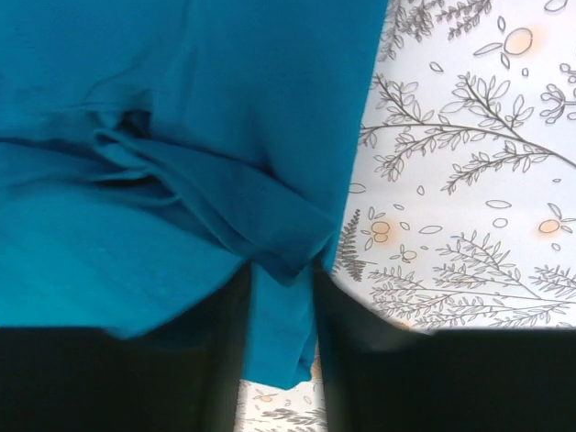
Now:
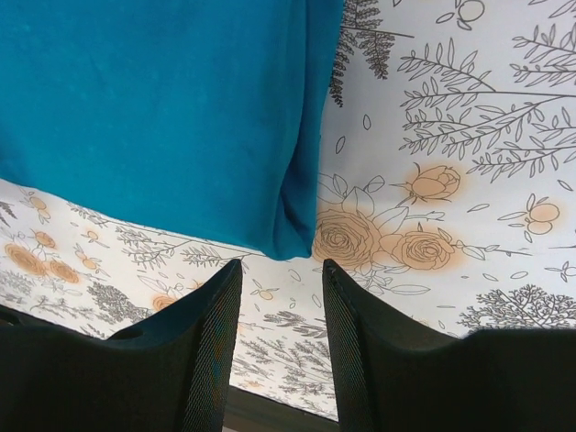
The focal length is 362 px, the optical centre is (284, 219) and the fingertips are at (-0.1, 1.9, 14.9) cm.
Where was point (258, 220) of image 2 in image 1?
[287, 375]
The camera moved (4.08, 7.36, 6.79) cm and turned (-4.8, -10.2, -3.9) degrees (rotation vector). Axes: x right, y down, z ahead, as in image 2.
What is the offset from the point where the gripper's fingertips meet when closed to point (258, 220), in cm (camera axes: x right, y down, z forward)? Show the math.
In image 1: (287, 375)
Lens distortion: small
Without the rotation = (287, 375) rotated by (4.8, 10.2, 3.9) degrees = (342, 344)
Shift in y = 344 - 220 = 124 px
Pixels from centre = 344 - 219 = 125 px
Depth = (focal length × move down - pixels from centre × move ahead) / shift = (362 × 7.36 - 125 × 6.79) / 124 = (2664.32 - 848.75) / 124 = 1815.57 / 124 = 14.6 cm
Right of the camera = (x - centre x) × depth / focal length = (258 - 284) × 14.6 / 362 = -1.0 cm
Down from the camera = (y - centre y) × depth / focal length = (220 - 219) × 14.6 / 362 = 0.0 cm
Offset = (right, down, depth) - fingertips = (-1.0, 0.0, 14.6) - (-0.1, 1.9, 14.9) = (-0.9, -1.9, -0.3) cm
Would the fingertips close on that exact spot? maybe
